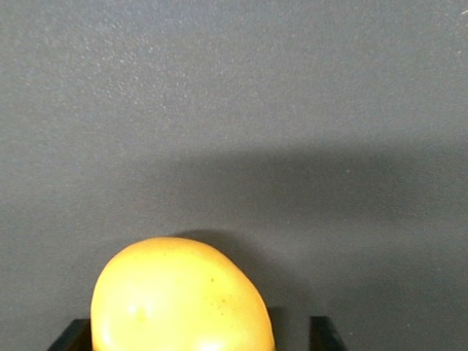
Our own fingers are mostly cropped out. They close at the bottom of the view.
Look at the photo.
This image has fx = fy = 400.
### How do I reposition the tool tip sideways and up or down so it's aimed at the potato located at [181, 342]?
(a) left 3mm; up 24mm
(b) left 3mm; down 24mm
(a)

